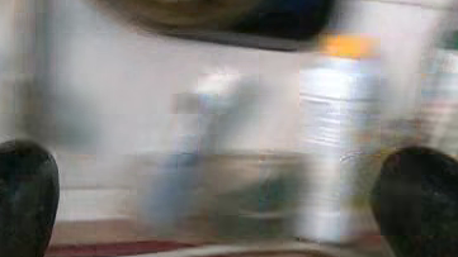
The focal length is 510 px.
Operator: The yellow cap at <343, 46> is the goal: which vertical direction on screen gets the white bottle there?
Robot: up
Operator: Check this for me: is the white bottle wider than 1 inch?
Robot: Yep
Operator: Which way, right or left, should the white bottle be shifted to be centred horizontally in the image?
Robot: left
